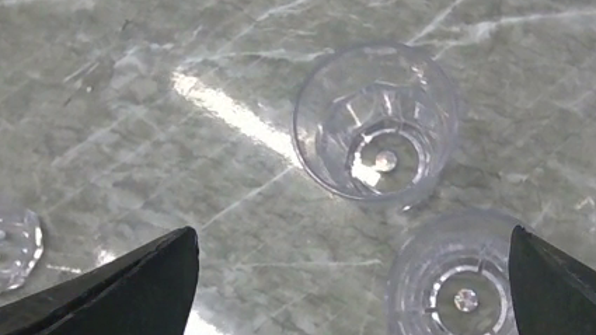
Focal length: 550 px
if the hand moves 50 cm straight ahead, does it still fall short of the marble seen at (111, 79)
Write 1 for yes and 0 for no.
0

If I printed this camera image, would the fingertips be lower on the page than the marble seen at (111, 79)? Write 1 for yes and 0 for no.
1.

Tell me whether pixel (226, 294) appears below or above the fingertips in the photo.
Below.

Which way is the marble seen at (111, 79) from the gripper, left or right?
Left.

